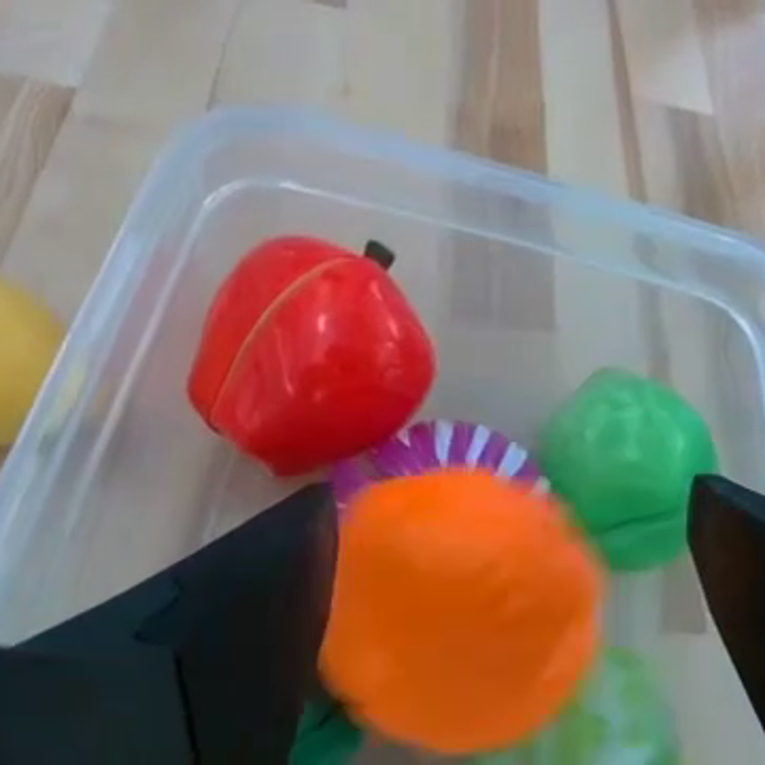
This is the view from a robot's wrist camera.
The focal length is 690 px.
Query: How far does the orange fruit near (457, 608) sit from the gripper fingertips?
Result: I'd put it at 2.2 centimetres.
